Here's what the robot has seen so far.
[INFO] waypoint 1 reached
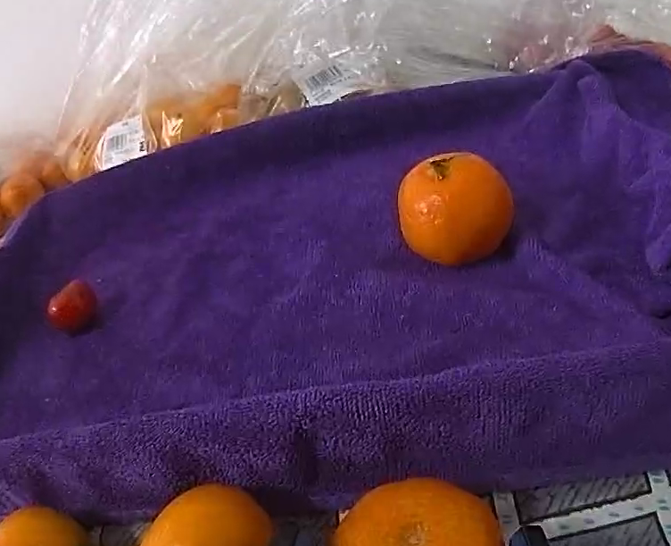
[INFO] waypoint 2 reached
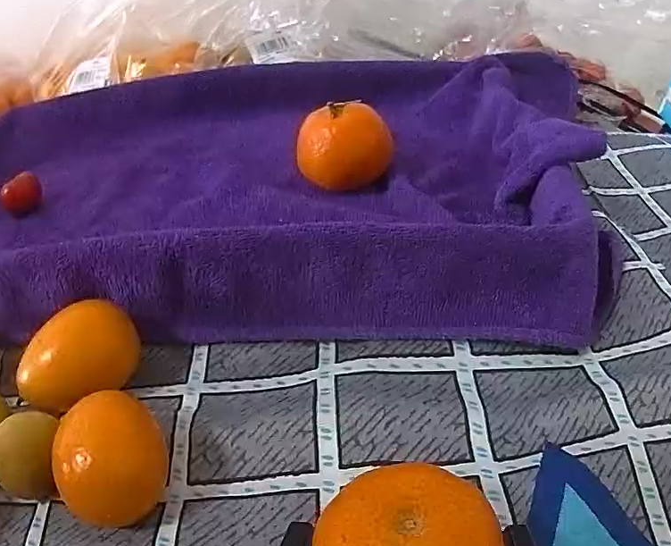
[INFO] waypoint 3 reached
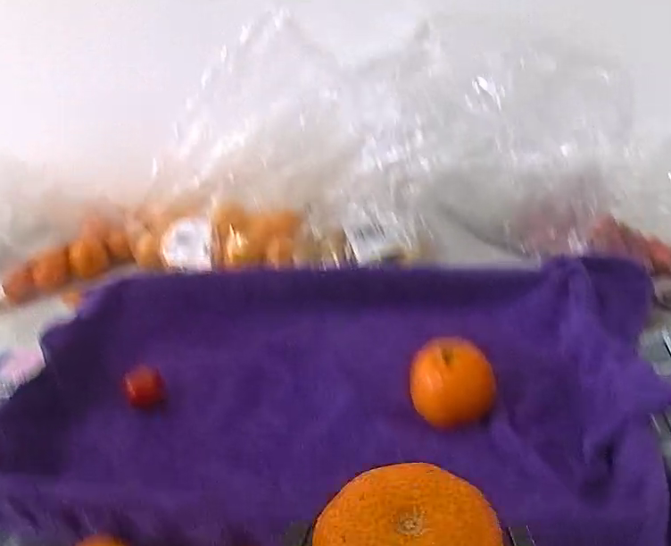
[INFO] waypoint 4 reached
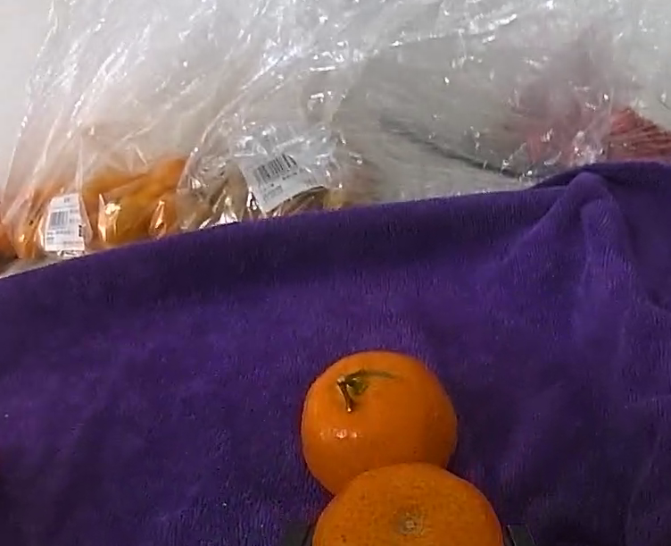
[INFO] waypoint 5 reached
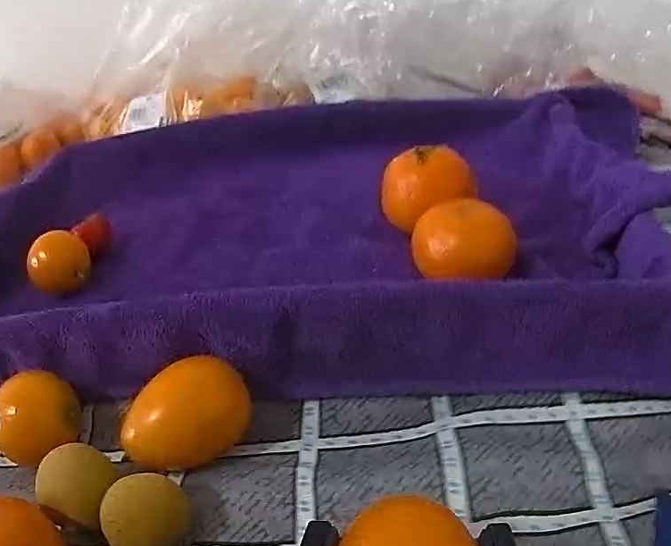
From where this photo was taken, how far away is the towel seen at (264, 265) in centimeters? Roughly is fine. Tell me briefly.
It's 24cm away.

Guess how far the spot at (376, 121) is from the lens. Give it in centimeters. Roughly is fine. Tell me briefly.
Close to 33cm.

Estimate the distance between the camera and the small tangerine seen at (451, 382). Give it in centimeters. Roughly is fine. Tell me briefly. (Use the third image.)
Close to 25cm.

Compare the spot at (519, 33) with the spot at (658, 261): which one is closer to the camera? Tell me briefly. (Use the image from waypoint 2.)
The spot at (658, 261) is closer.

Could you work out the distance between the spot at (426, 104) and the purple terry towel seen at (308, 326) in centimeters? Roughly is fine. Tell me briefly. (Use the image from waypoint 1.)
~15cm

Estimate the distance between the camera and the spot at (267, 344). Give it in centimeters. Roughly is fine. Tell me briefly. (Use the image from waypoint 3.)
35cm, roughly.

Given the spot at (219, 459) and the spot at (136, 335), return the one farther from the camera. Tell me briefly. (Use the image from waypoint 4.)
The spot at (136, 335) is the more distant one.

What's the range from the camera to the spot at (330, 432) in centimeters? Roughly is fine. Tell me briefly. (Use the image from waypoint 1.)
Approximately 12cm.

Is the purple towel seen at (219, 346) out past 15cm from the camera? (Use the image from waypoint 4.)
yes

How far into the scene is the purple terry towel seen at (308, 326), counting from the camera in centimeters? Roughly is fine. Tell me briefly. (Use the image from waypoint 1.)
I'd say 19cm.

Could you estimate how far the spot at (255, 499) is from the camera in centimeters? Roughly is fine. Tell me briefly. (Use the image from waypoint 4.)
About 15cm from the camera.

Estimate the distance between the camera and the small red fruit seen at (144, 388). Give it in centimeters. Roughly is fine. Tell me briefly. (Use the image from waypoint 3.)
Roughly 29cm.

